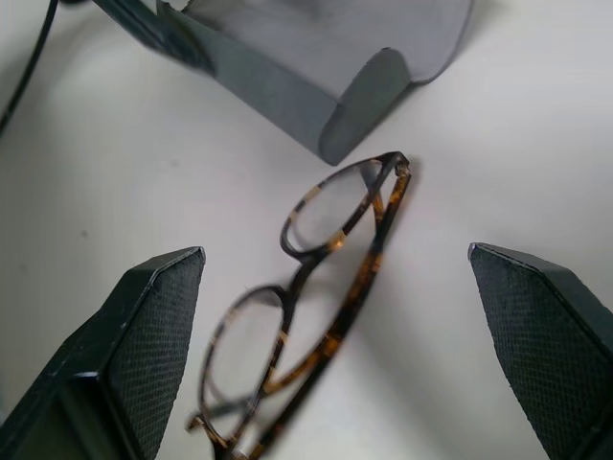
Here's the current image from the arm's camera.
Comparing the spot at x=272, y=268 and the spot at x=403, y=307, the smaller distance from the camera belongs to the spot at x=403, y=307.
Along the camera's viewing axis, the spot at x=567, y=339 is 65 mm out.
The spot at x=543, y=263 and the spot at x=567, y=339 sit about 18 mm from each other.
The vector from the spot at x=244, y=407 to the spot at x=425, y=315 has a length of 74 mm.
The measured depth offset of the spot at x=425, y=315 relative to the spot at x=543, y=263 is 54 mm.
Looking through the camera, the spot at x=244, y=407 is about 139 mm away.
